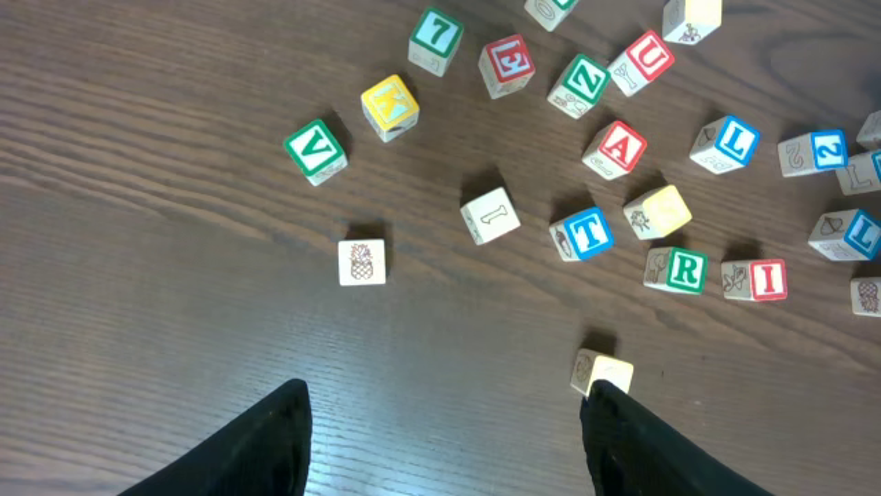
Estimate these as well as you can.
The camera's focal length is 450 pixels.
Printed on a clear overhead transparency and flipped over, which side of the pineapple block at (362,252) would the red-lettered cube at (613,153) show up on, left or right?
Left

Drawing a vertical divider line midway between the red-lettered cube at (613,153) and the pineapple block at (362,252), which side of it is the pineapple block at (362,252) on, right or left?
Left

